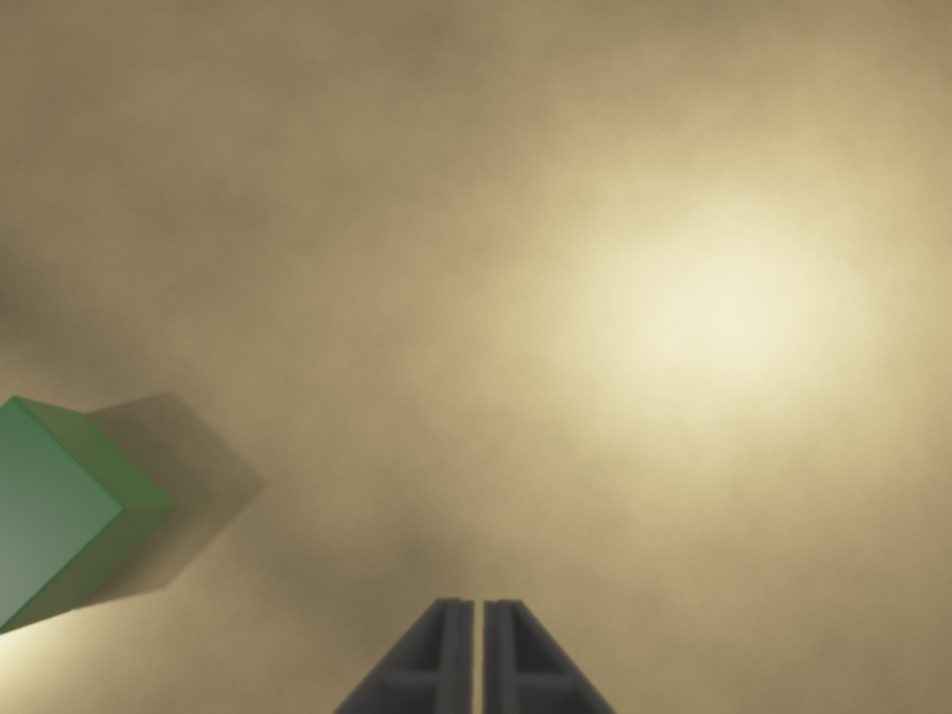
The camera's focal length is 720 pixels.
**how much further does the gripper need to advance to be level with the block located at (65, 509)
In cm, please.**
About 9.3 cm along the axis.

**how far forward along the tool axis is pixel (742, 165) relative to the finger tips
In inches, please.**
Roughly 8.3 in.

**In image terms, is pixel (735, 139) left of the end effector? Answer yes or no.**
No

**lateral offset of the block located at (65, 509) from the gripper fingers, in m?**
Around 0.111 m left.

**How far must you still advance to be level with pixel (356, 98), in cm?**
Roughly 20.7 cm ahead of the tips.

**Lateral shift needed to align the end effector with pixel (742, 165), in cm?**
My estimate is 10.0 cm right.

